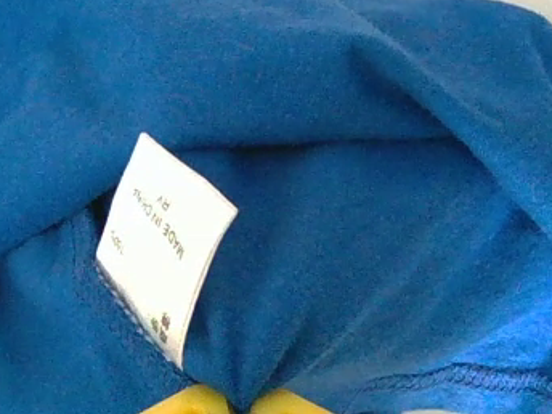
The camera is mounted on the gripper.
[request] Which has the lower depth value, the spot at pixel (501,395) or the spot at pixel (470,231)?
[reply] The spot at pixel (470,231).
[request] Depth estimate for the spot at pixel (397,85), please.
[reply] About 0.13 m.
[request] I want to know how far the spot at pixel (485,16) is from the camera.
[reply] About 0.15 m.
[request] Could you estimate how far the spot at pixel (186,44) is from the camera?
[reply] About 0.14 m.
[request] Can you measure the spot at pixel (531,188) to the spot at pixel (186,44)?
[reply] About 0.08 m.
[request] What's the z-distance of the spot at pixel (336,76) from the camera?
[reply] About 0.13 m.
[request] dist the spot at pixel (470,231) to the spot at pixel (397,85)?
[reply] About 0.03 m.
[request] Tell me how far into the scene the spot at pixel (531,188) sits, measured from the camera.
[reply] About 0.13 m.
